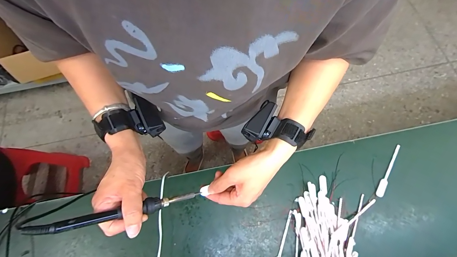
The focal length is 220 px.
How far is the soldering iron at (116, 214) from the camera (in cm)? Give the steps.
Opposite edges: (21, 233), (200, 194)
Real span across the view: about 24.3 cm
Apparent span = sqrt((200 - 21)^2 + (233 - 194)^2) = 183 px
Depth = focal length * real span / apparent span = 220 * 24.3 / 183 = 29.2 cm
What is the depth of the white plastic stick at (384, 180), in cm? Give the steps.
Opposite edges: (398, 144), (378, 197)
Real span across the view: about 13.8 cm
Apparent span = sqrt((398 - 378)^2 + (197 - 144)^2) = 57 px
Depth = focal length * real span / apparent span = 220 * 13.8 / 57 = 53.3 cm
